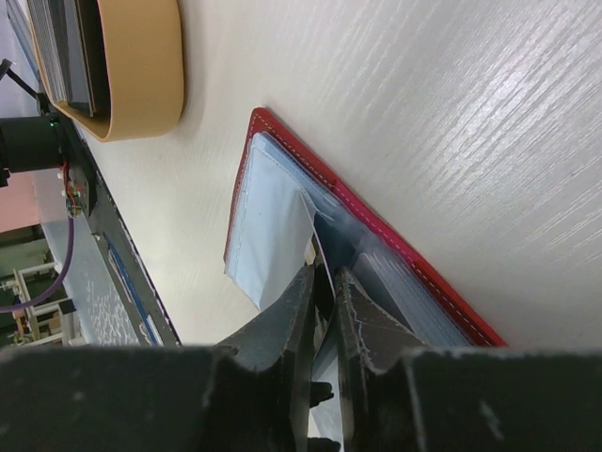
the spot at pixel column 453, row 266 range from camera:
12.5 cm
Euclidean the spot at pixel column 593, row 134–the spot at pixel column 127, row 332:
53.9 cm
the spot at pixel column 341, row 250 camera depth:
15.3 cm
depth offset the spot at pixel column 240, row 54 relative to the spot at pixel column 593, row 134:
10.3 cm
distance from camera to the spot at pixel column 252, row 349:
7.6 cm
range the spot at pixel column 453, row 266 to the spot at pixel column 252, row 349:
7.6 cm
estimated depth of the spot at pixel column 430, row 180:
12.4 cm
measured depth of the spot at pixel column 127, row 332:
52.0 cm
